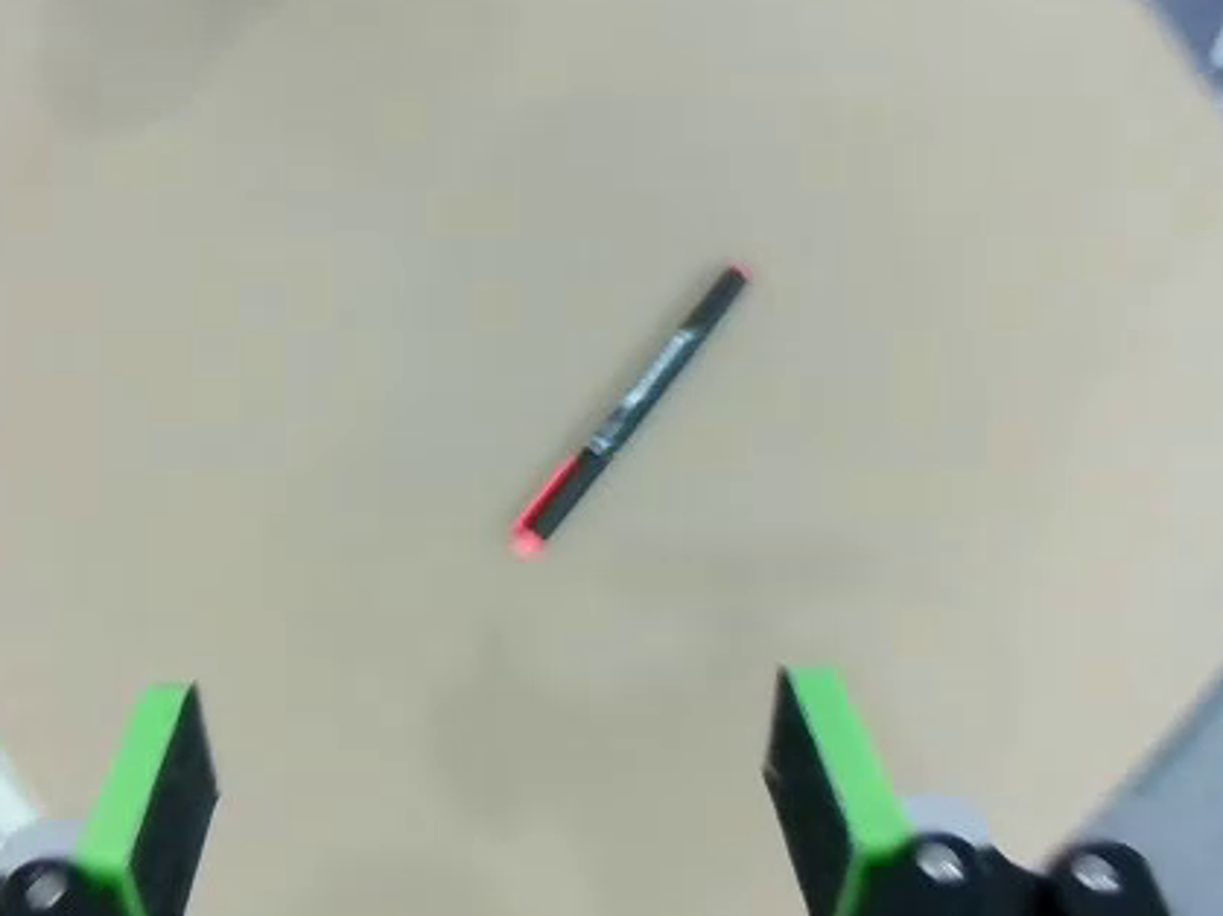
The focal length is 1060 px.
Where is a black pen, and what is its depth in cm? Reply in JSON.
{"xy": [579, 471], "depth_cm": 39.1}
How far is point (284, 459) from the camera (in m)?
0.400
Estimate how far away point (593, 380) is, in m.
0.400
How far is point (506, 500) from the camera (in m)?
0.399
